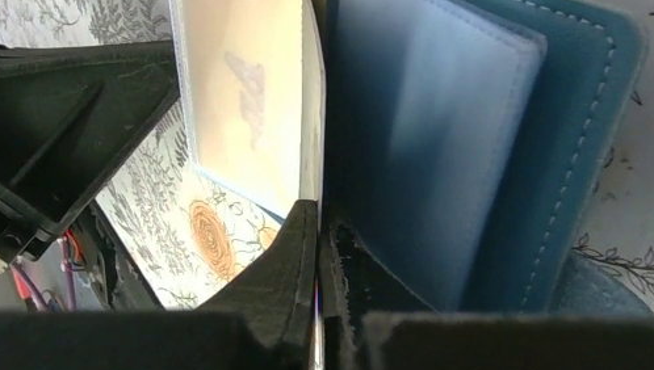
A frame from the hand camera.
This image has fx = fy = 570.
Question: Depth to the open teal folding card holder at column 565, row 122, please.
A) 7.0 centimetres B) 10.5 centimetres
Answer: B

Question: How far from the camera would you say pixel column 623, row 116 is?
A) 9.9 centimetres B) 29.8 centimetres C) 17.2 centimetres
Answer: A

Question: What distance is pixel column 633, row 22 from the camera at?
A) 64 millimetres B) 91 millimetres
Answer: B

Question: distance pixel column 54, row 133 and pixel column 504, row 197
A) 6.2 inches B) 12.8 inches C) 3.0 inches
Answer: A

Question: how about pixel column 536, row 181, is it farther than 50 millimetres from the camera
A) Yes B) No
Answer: A

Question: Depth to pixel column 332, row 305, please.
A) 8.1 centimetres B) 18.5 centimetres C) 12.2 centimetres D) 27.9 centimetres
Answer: A

